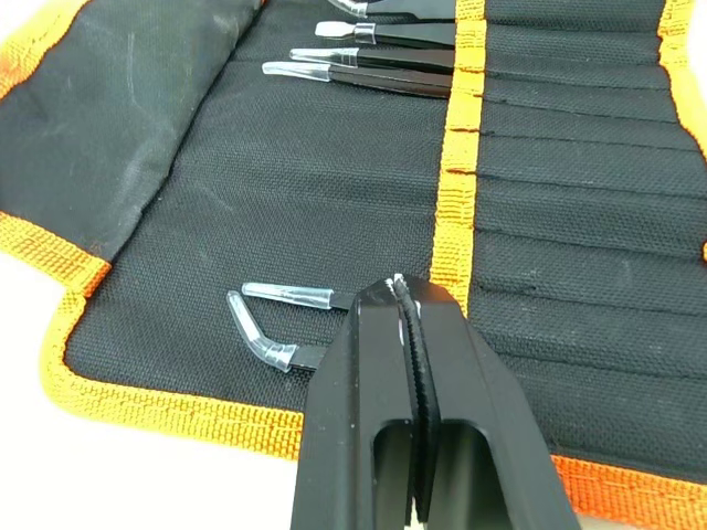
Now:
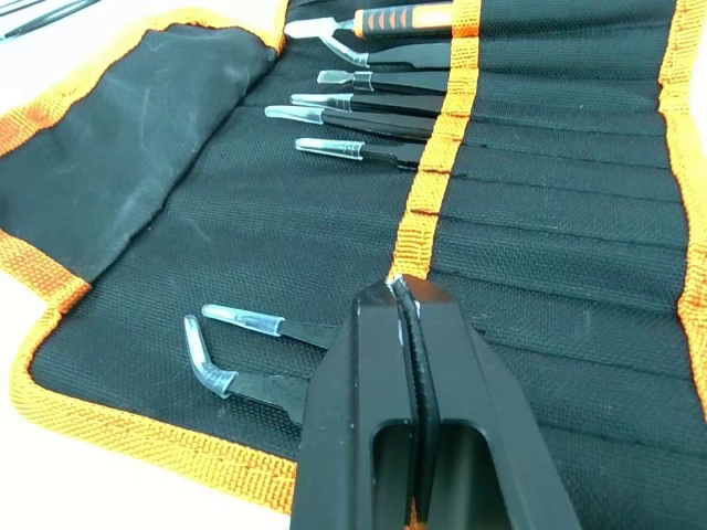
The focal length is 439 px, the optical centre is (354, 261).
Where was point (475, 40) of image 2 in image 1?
out of view
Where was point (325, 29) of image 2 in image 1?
out of view
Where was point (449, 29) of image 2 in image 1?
out of view
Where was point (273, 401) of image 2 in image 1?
hidden
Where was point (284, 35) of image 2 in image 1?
out of view
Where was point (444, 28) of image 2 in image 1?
out of view
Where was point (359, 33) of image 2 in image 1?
out of view
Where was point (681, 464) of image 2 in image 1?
out of view
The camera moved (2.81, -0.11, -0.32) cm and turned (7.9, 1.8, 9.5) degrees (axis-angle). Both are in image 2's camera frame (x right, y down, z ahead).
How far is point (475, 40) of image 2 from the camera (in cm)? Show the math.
In image 1: out of view, so can't triangulate
Depth ≈ 15.9 cm
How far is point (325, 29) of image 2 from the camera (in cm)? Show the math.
In image 1: out of view, so can't triangulate
Depth ≈ 18.4 cm
